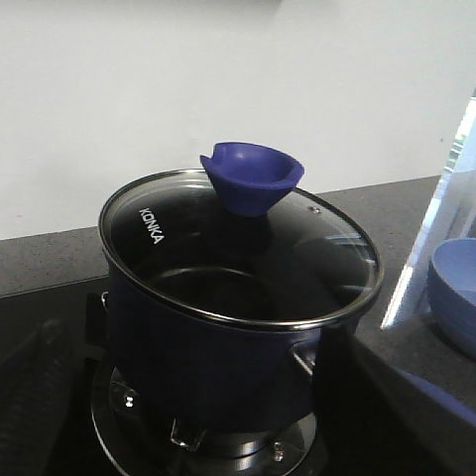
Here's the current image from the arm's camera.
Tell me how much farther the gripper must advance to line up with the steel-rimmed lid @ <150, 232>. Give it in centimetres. Approximately 16.4 centimetres.
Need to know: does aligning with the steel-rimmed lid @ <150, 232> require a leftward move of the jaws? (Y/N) Y
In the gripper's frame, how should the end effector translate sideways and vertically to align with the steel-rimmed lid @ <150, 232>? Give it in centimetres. Left by 2.5 centimetres and down by 3.5 centimetres.
